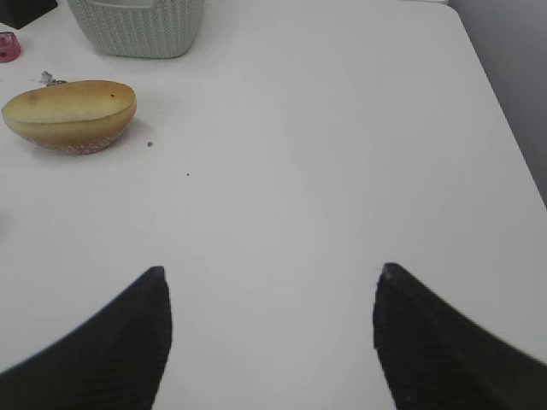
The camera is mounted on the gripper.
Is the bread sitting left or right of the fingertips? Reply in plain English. With respect to the fingers, the bread is located on the left.
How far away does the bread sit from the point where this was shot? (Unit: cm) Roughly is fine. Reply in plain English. Seen from the camera, the bread lies at a depth of 39 cm.
